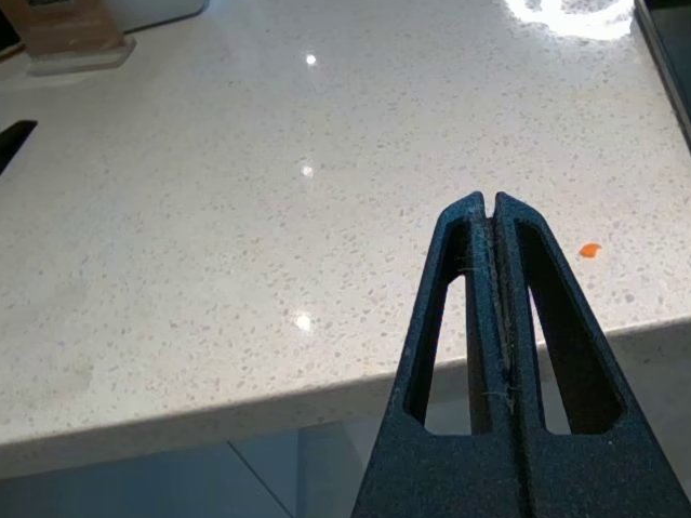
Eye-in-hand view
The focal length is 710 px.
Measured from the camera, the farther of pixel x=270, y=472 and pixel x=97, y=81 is pixel x=270, y=472.
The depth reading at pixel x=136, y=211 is 51.4 centimetres.
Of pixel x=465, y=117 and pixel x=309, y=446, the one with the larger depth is pixel x=309, y=446.
